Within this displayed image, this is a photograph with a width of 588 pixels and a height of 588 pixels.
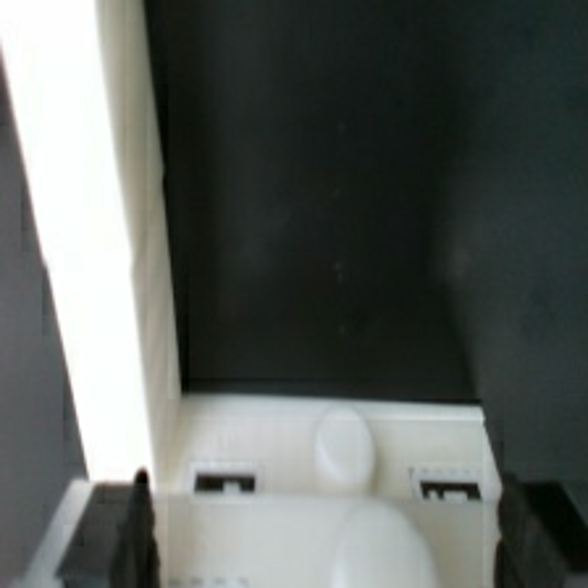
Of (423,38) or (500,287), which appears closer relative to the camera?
(423,38)

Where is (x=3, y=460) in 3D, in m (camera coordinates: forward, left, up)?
(0.165, 0.117, -0.038)

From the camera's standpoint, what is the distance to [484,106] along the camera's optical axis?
12.2 centimetres

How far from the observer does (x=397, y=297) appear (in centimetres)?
14.3

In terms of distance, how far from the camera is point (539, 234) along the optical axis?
13.6cm

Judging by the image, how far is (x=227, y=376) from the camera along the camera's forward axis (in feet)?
0.50

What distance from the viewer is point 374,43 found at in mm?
116

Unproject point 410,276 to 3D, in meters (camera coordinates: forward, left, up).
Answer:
(0.140, -0.038, 0.002)

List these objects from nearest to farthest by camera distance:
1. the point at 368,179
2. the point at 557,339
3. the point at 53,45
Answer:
the point at 53,45
the point at 368,179
the point at 557,339

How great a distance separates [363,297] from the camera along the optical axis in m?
0.14

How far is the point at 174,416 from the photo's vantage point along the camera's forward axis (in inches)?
5.81

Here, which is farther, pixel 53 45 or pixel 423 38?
pixel 423 38

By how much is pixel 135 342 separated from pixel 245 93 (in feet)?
0.16

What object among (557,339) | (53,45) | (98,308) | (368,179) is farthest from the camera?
(557,339)

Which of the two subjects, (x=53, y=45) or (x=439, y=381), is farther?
(x=439, y=381)

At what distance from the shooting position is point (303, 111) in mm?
121

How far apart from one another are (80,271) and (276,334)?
6.5 cm

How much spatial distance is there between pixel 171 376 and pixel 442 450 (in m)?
0.10

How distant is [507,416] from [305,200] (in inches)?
3.76

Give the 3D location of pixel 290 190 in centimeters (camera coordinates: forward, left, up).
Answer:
(12.9, 0.3, 1.7)

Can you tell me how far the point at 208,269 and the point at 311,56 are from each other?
0.170 ft

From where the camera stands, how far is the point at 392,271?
14.0 centimetres

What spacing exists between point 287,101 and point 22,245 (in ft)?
0.29
